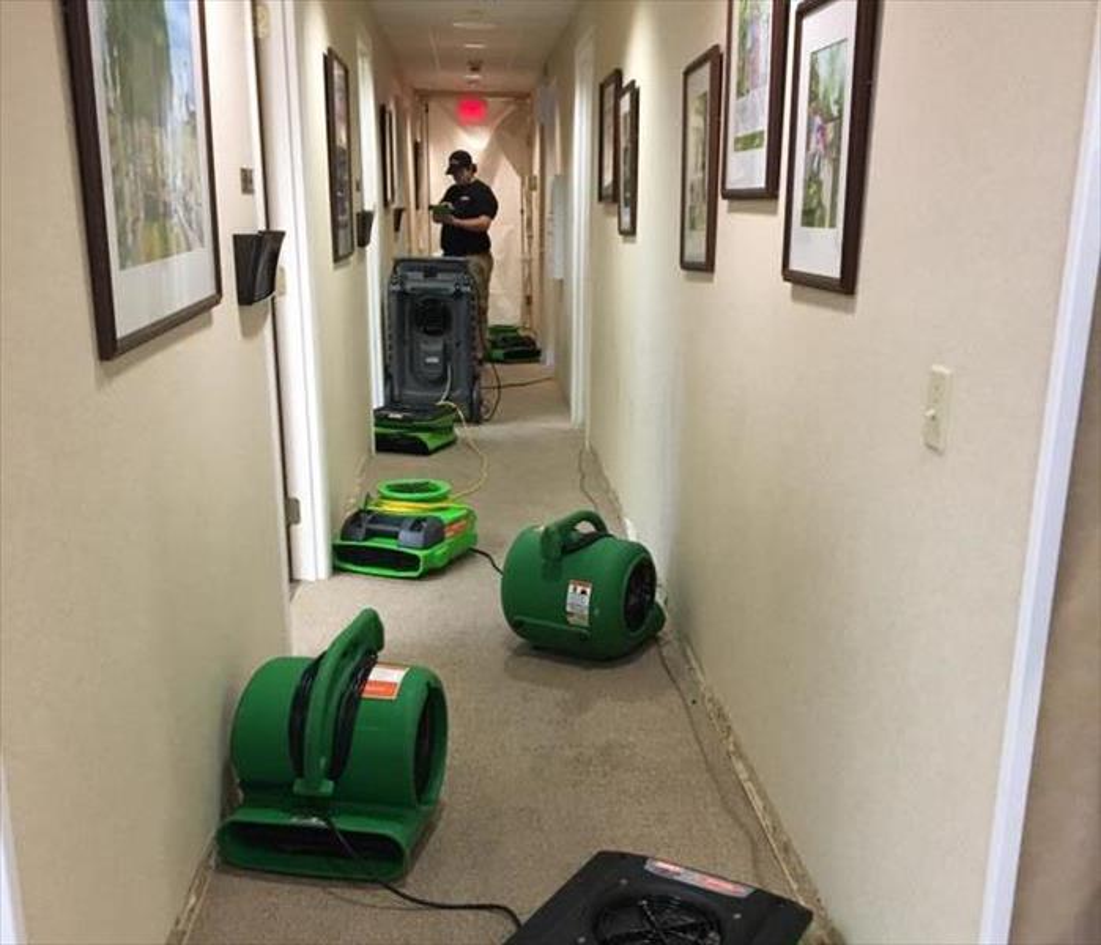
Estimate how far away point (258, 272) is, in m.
2.484
